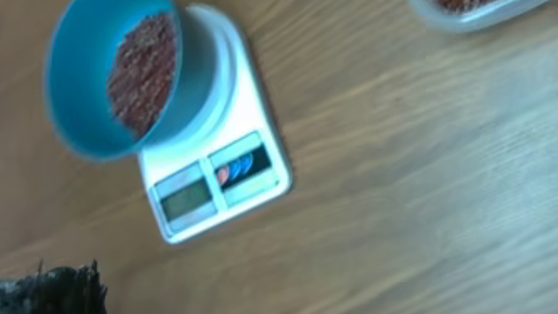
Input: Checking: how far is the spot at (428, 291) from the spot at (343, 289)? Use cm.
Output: It comes to 7.7cm.
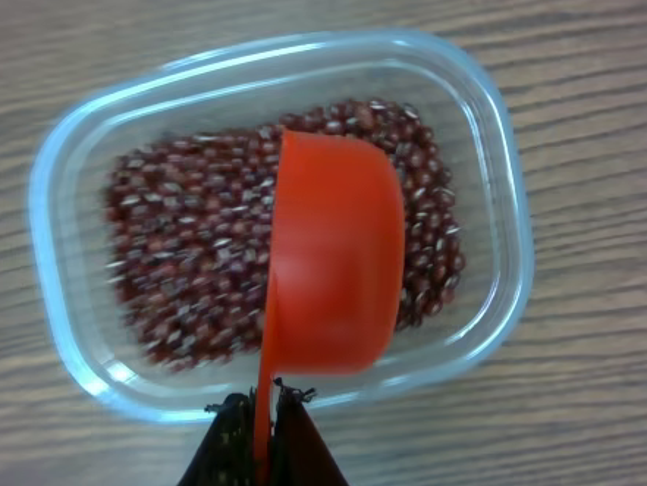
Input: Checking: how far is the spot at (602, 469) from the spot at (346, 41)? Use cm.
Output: It comes to 23.2cm.
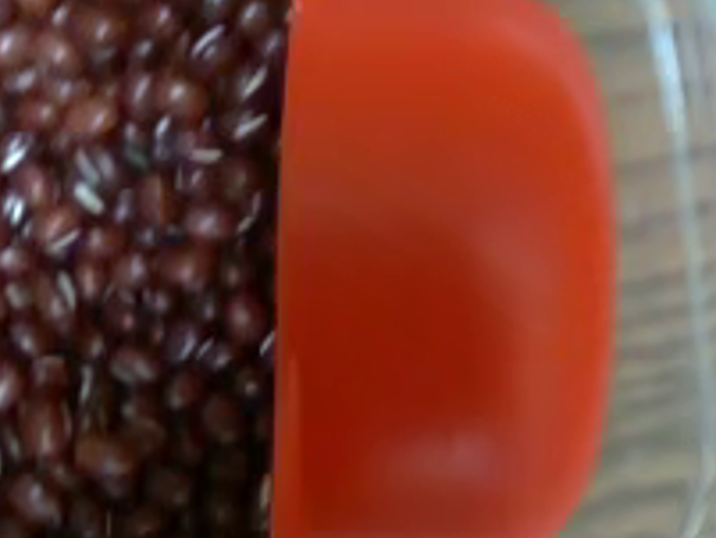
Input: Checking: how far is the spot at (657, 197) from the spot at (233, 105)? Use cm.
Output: It comes to 8.0cm.
